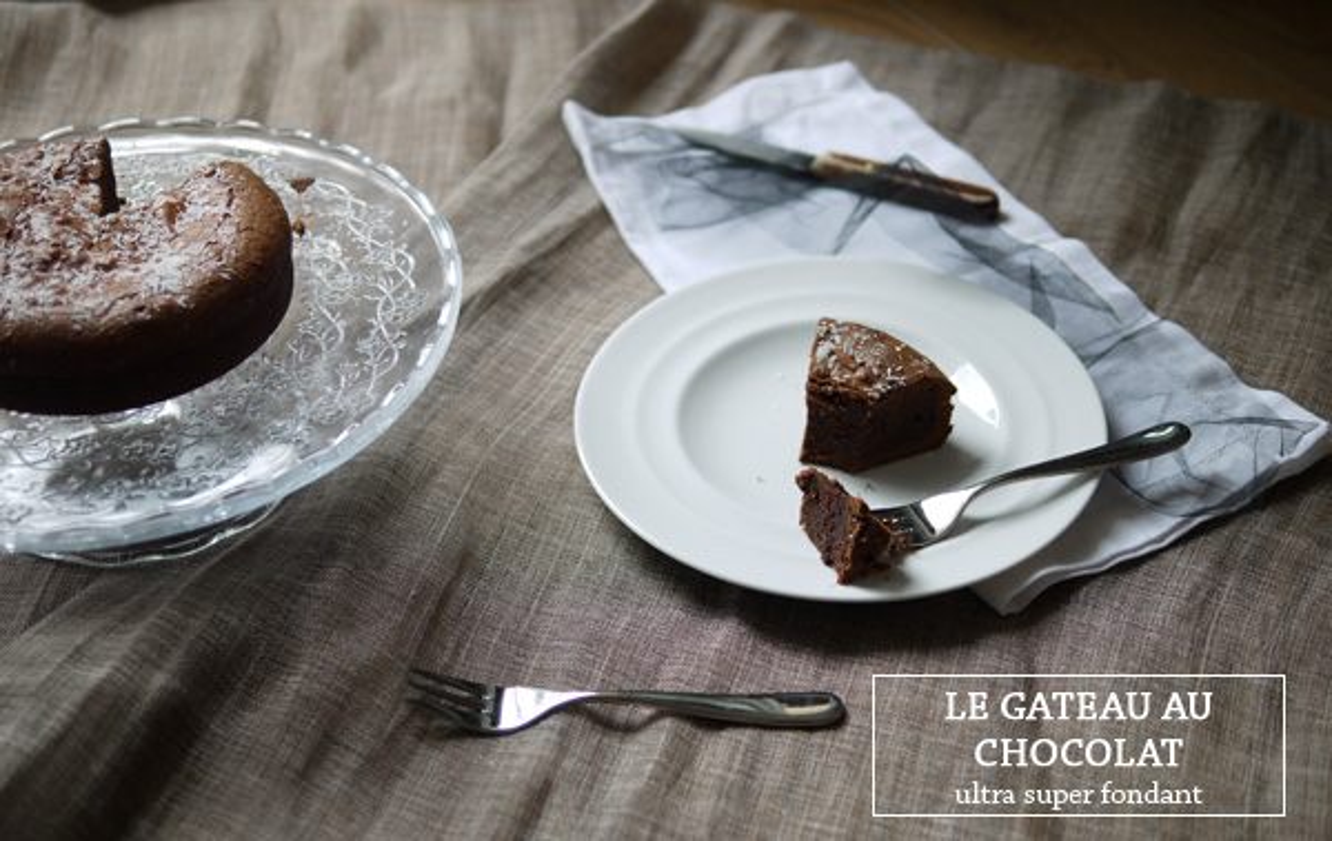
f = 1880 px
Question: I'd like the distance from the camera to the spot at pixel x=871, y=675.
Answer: Approx. 0.657 meters

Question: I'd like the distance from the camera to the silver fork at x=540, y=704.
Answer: Approx. 0.645 meters

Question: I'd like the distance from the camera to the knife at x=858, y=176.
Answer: Approx. 0.870 meters

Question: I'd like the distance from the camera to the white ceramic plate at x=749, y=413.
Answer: Approx. 0.747 meters

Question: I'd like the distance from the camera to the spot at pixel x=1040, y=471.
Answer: Approx. 0.691 meters

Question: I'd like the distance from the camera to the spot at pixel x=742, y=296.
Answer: Approx. 0.793 meters

